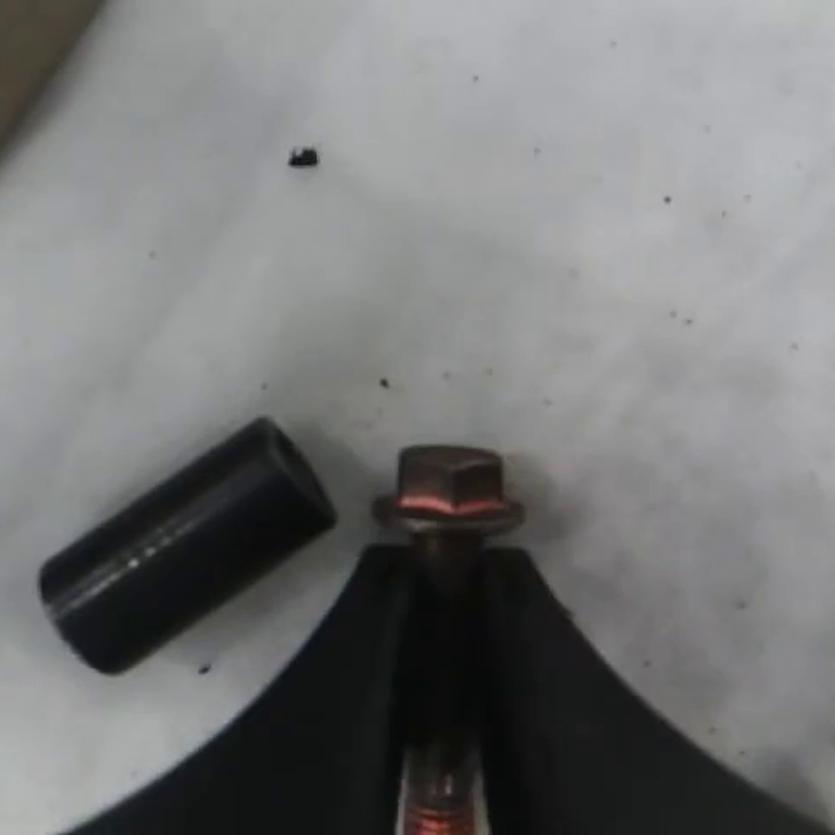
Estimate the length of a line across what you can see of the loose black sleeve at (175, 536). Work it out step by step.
Actual size: about 1.6 cm
Opposite edges: (146, 494), (220, 602)
Size in the image = sqrt((220 - 146)^2 + (602 - 494)^2) = 131 px
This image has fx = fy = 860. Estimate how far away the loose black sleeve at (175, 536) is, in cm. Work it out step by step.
Distance from the camera = focal length * actual size / size in the image = 860 * 1.6 / 131 = 10.5 cm
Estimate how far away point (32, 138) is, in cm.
11.7
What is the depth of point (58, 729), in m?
0.12
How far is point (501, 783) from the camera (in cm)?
9.3
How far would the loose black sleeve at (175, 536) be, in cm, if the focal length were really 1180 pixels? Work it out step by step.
Distance from the camera = focal length * actual size / size in the image = 1180 * 1.6 / 131 = 14.4 cm
